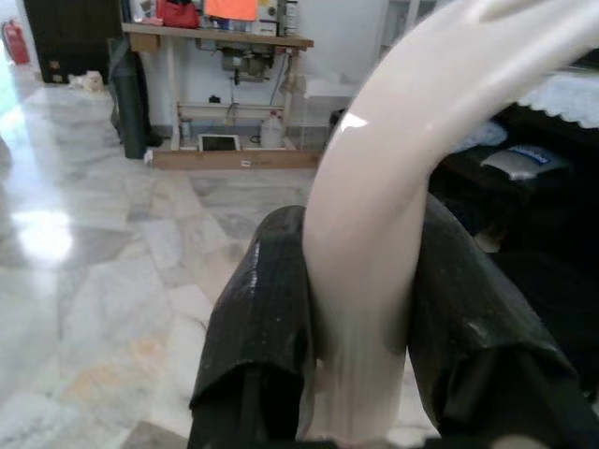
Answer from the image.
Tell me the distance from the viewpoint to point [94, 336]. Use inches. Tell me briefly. Around 41.8in.
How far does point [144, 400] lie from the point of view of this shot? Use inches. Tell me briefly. The depth is 35.9in.
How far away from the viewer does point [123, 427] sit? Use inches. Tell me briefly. Maybe 33.6in.
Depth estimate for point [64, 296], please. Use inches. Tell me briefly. 46.7in from the camera.
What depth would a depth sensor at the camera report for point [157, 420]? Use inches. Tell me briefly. The depth is 34.4in.
